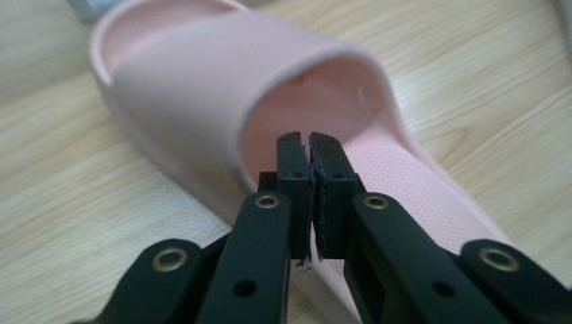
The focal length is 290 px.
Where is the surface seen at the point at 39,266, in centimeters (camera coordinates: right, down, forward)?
(-12.1, 5.1, 14.3)

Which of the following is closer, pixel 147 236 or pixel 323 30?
pixel 147 236

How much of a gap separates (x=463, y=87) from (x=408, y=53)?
0.045 m

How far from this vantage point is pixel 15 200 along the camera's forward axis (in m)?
0.153

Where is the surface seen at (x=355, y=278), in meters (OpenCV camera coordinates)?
(0.017, 0.029, 0.073)

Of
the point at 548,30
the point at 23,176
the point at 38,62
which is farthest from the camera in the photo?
the point at 548,30

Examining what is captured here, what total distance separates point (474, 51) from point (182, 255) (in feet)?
0.811

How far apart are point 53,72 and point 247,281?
8.16 inches

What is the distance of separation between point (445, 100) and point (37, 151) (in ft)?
0.834

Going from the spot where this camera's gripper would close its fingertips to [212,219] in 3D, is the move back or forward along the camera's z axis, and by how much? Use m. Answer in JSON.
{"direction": "forward", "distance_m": 0.050}

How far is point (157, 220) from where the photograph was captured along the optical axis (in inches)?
6.10

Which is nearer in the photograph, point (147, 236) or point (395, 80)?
point (147, 236)

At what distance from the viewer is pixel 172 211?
0.158 metres

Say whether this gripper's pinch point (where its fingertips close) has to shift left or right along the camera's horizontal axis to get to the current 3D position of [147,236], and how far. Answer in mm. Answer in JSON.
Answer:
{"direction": "left", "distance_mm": 77}

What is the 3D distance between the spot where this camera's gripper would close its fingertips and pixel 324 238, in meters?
0.037

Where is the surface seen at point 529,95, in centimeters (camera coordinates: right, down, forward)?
(17.2, -4.7, 20.5)

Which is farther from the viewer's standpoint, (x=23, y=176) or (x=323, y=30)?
(x=323, y=30)

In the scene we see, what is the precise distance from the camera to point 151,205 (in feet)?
0.518

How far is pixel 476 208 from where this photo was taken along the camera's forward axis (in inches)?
6.49

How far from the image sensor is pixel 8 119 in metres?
0.170

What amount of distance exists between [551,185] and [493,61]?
0.096 meters

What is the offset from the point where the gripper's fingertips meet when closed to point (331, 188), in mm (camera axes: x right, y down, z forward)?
(8, 12, -26)

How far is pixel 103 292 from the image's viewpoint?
14.1 cm

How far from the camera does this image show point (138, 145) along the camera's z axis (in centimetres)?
16.6

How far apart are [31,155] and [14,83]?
0.053 m

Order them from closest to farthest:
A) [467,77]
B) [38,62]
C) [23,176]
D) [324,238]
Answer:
1. [324,238]
2. [23,176]
3. [38,62]
4. [467,77]

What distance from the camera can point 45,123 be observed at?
0.171 m
